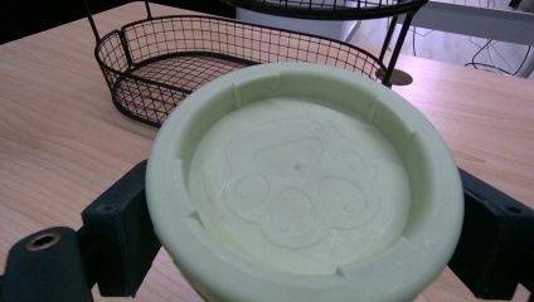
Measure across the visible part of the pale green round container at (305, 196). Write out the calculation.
Physical span ~ 7.4 cm
Opposite edges: (146, 182), (460, 182)
Span in the image = 460 - 146 = 314 px
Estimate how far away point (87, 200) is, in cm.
21.4
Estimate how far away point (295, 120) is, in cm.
8.7
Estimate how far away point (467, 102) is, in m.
0.333
